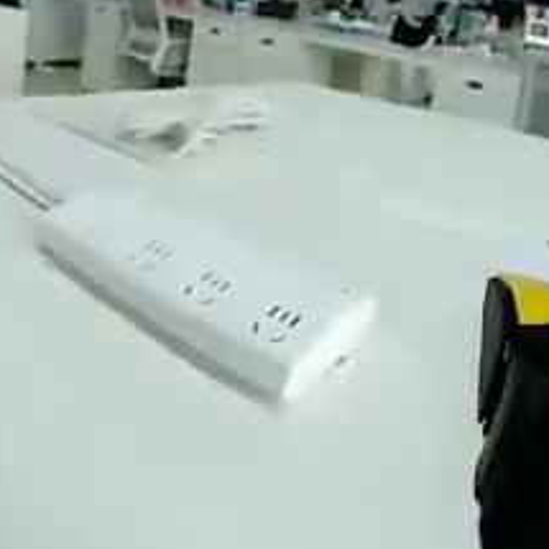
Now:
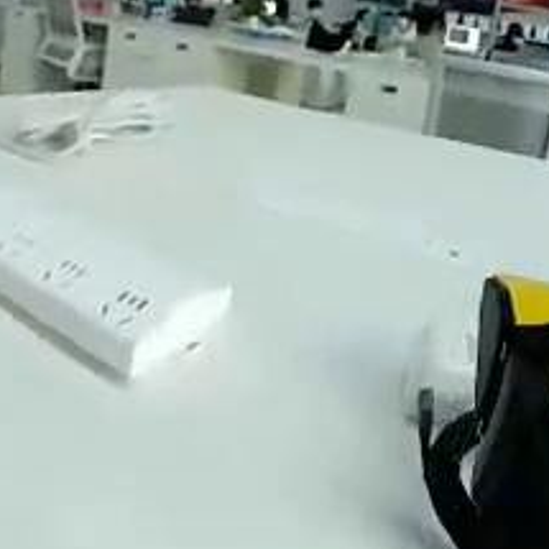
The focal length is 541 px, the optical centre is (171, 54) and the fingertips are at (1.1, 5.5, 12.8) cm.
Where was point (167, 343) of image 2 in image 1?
[318, 360]
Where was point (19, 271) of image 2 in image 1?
[154, 286]
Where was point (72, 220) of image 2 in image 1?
[196, 226]
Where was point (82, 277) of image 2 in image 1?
[226, 291]
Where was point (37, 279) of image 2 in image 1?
[176, 295]
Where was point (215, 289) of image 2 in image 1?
[358, 300]
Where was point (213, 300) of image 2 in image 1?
[357, 311]
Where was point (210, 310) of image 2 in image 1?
[356, 322]
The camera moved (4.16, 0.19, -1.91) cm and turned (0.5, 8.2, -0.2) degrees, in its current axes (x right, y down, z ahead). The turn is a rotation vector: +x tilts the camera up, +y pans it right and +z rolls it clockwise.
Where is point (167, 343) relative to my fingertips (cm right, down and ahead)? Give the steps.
Match in image 1: (318, 360)
Lens distortion: too large to triangulate
Estimated depth ≈ 25.9 cm
Right of the camera ≈ -0.2 cm
Down from the camera ≈ 15.4 cm
Offset = (right, down, depth) − fingertips = (-0.2, 15.4, 25.9) − (1.1, 5.5, 12.8) = (-1.3, 9.9, 13.1) cm
Between the fingers? no
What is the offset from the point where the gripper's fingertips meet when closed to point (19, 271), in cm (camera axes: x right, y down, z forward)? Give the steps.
Match in image 1: (154, 286)
Lens distortion: too large to triangulate
Estimated depth ≈ 29.4 cm
Right of the camera ≈ -9.0 cm
Down from the camera ≈ 12.9 cm
Offset = (right, down, depth) − fingertips = (-9.0, 12.9, 29.4) − (1.1, 5.5, 12.8) = (-10.1, 7.4, 16.6) cm
Between the fingers? no
